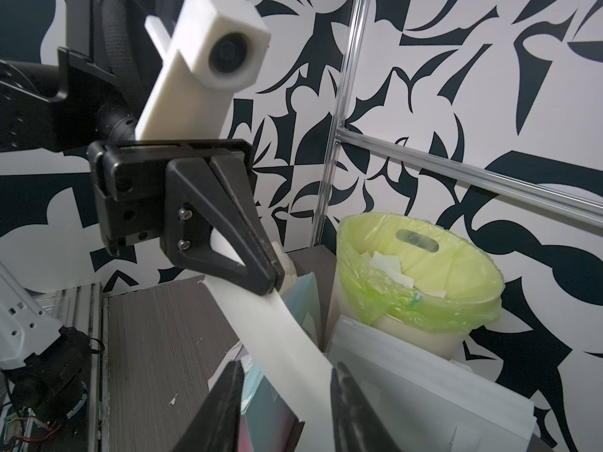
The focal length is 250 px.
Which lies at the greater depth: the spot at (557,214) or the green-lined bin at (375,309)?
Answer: the spot at (557,214)
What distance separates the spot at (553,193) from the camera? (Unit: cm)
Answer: 45.5 centimeters
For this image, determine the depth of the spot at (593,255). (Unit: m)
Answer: 0.449 meters
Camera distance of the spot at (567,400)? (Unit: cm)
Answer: 49.9 centimeters
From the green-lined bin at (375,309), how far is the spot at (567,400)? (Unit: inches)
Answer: 18.4 inches
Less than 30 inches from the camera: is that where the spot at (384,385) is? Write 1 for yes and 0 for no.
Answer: 1
